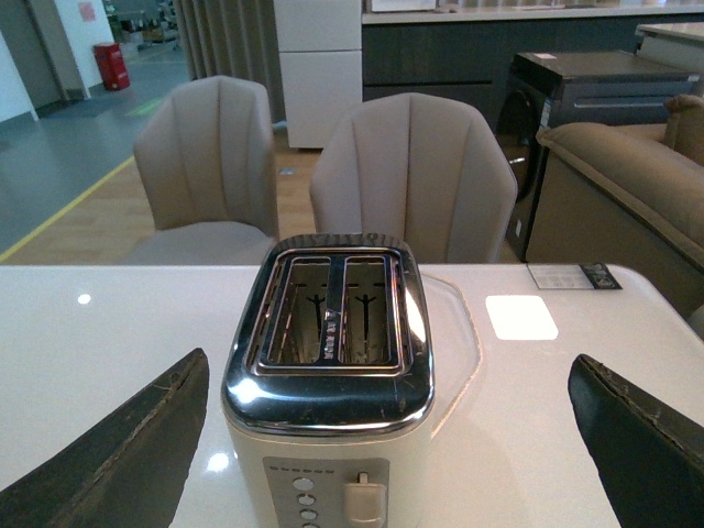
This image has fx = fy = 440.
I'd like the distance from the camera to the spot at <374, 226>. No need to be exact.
1.15 m

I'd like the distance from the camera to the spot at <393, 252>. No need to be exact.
0.43 m

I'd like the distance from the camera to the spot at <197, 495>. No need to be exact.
0.43 m

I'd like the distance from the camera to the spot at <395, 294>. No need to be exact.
0.38 m

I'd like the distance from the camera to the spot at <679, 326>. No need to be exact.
0.63 m

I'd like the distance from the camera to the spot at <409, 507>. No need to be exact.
0.34 m

